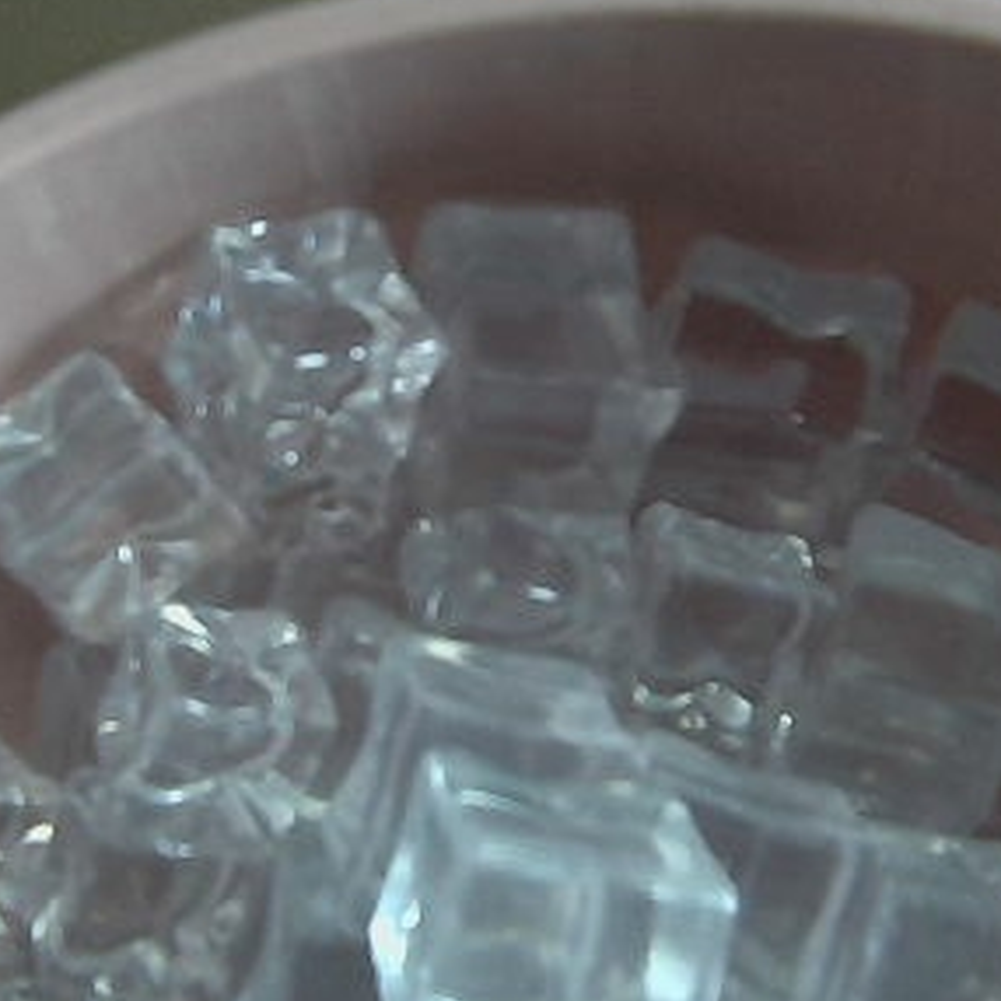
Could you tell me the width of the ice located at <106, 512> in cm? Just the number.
2.1
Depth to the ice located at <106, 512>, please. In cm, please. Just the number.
15.2
